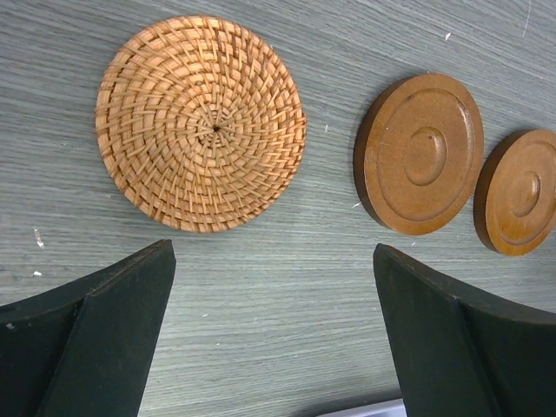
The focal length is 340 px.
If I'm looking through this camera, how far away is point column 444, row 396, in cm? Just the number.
8.7
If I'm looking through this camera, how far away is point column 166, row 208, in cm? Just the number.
17.0
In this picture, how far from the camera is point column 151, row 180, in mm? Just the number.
165
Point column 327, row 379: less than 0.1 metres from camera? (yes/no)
No.
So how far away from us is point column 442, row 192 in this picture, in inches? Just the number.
9.6
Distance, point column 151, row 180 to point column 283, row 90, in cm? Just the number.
8.3
